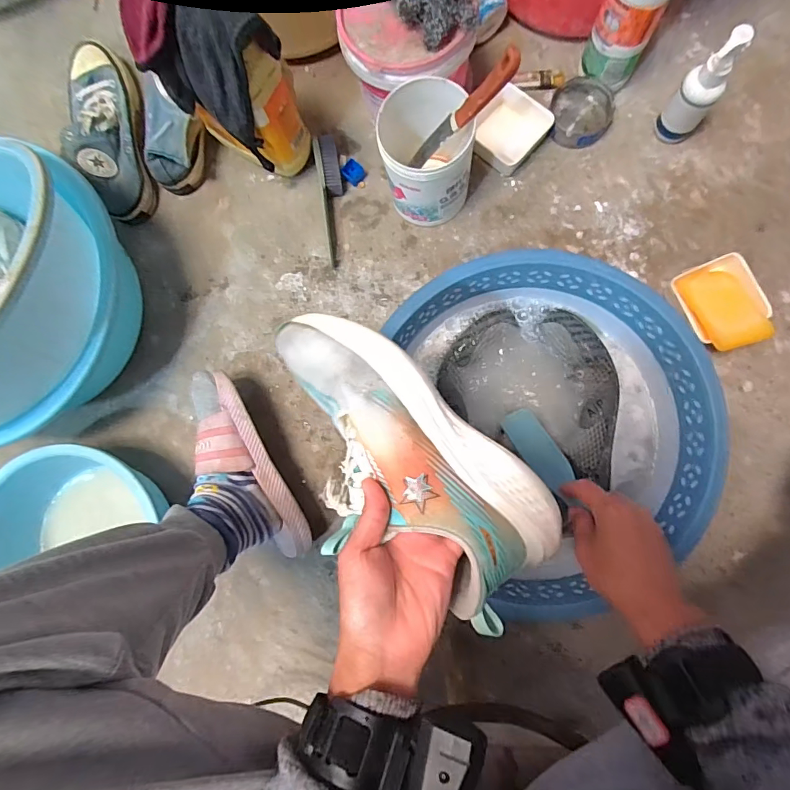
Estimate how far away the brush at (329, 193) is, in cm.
61.0
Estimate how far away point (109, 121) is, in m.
0.59
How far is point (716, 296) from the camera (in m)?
0.52
